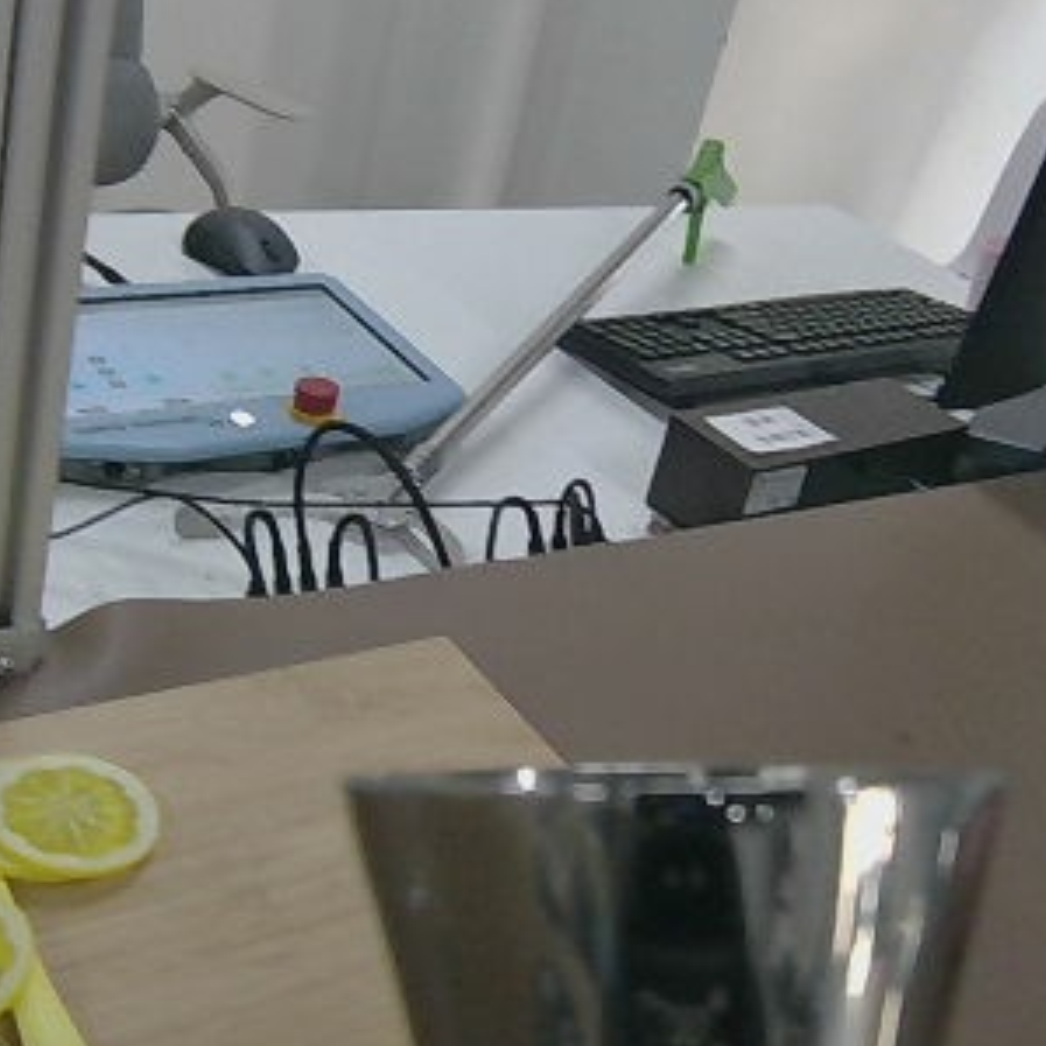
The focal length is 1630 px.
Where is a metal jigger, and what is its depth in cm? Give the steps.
Position in the image: (676, 977)
Opposite edges: (414, 1037), (939, 1037)
Apparent size = 939 - 414 = 525 px
Physical size ~ 4.2 cm
Depth = focal length * physical size / apparent size = 1630 * 4.2 / 525 = 13.0 cm
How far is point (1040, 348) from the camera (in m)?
1.023
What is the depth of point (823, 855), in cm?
12.5
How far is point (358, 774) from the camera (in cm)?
59.0
